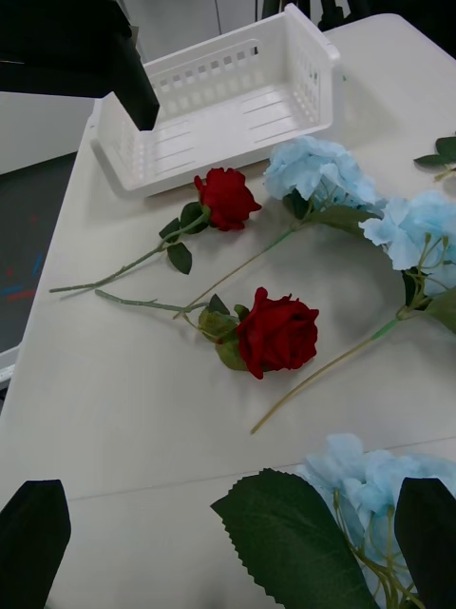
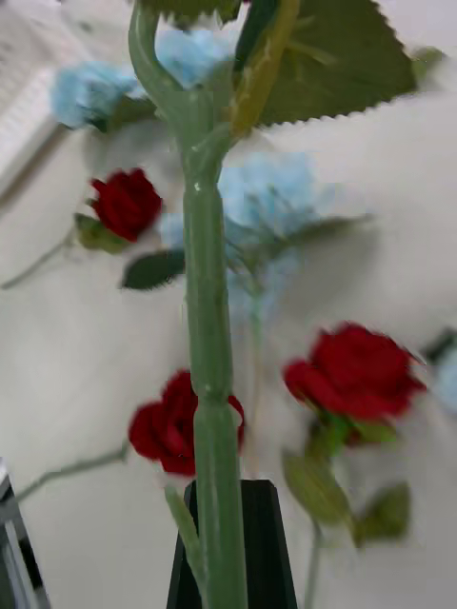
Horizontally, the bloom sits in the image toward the left.
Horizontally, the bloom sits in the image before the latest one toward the right.
